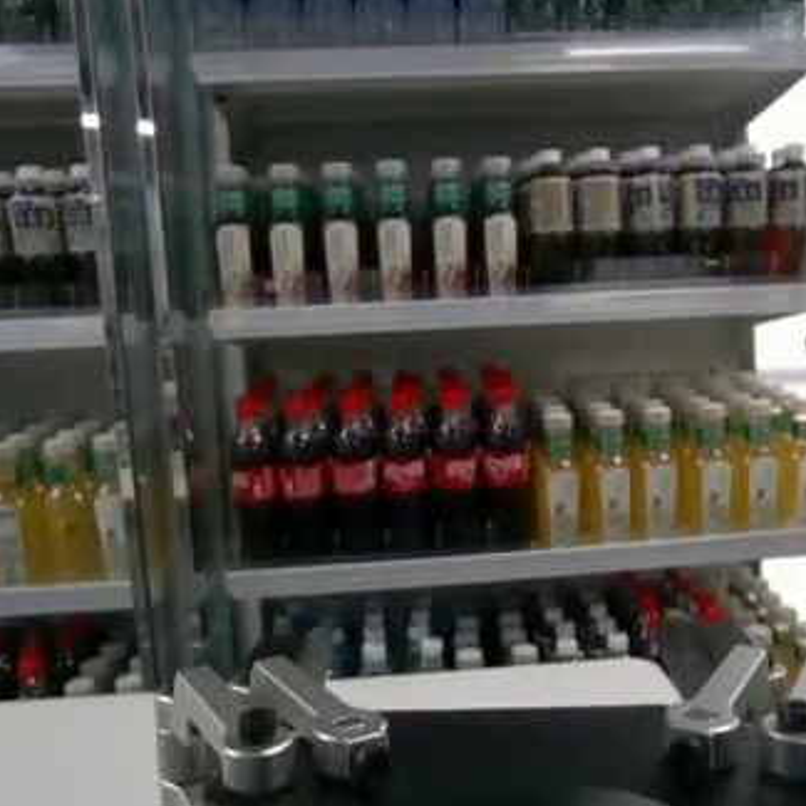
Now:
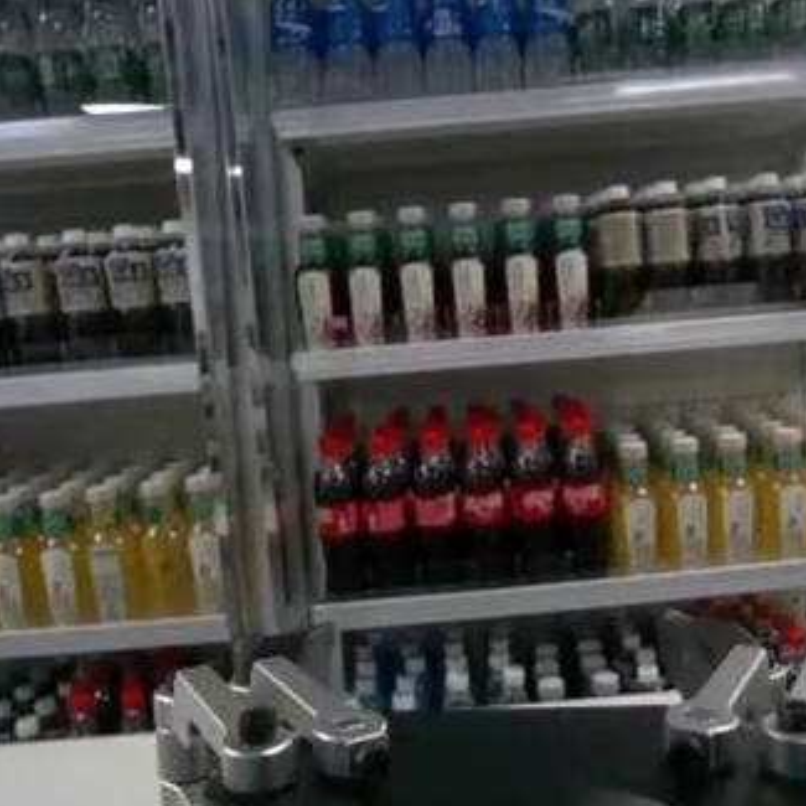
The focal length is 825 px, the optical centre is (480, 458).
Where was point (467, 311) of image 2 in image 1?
[392, 273]
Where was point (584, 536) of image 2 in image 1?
[505, 508]
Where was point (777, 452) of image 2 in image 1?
[701, 427]
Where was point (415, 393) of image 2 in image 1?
[338, 355]
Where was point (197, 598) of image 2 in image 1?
[103, 564]
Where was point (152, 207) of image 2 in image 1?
[58, 148]
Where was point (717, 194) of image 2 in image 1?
[651, 164]
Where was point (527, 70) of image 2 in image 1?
[461, 25]
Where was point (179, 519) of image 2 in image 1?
[86, 480]
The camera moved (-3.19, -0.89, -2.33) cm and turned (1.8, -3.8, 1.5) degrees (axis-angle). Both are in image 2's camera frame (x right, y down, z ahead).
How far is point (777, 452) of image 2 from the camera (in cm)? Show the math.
In image 1: (701, 427)
Lens distortion: small
Corrected for the turn = (701, 427) rotated by (-1.8, 3.8, -1.5) degrees = (760, 446)
Disparity in x = 760 − 777 = -17 px
Pixels from centre = 760 − 480 = 280 px
Depth = (focal length × move right − pixels from centre × move ahead) / disparity = (825 × (-3.19) − 280 × (-2.33)) / (-17) = (-2631.75 − (-652.4)) / (-17) = -1979.35 / (-17) = 116.4 cm
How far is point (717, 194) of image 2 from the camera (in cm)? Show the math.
In image 1: (651, 164)
Lens distortion: small
Corrected for the turn = (651, 164) rotated by (-1.8, 3.8, -1.5) degrees = (699, 183)
Disparity in x = 699 − 717 = -18 px
Pixels from centre = 699 − 480 = 219 px
Depth = (focal length × move right − pixels from centre × move ahead) / disparity = (825 × (-3.19) − 219 × (-2.33)) / (-18) = (-2631.75 − (-510.27)) / (-18) = -2121.48 / (-18) = 117.9 cm
